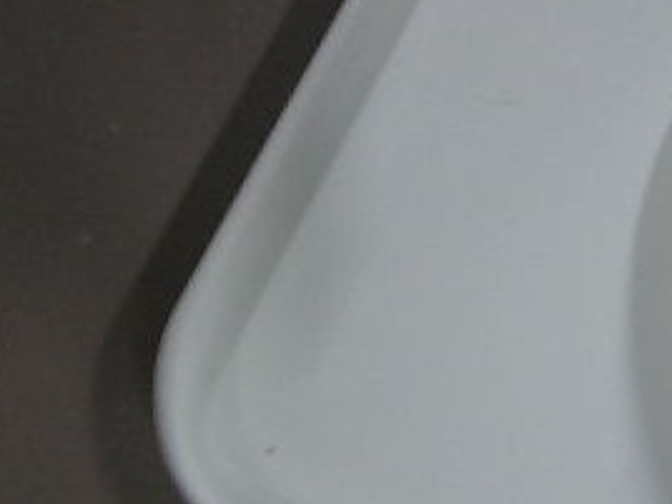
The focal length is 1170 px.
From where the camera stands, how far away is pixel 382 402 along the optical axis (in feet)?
0.781

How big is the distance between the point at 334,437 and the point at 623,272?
7.4cm

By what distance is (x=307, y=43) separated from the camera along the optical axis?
0.236 metres

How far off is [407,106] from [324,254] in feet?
0.117

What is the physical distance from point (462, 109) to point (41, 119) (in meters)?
0.086

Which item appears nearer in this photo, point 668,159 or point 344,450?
point 344,450

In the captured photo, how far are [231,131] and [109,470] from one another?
0.222 feet

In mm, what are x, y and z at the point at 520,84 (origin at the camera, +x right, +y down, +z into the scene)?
(40, -36, 250)

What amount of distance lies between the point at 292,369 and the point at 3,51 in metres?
0.082

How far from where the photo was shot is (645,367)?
258 mm

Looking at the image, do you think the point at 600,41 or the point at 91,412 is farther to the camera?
the point at 600,41

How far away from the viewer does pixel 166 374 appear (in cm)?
22.2

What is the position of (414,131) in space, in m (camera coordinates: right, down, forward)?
(0.016, -0.025, 0.242)

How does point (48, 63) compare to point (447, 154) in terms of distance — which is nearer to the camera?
point (48, 63)

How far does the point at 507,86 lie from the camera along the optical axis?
0.817ft

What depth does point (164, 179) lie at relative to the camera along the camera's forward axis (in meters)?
0.226

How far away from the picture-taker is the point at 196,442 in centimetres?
22.4

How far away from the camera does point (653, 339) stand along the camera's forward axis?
0.259 meters

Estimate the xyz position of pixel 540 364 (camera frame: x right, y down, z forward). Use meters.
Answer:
(0.043, 0.024, 0.250)

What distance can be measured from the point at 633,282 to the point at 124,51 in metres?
0.121

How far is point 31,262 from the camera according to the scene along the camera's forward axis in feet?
0.716
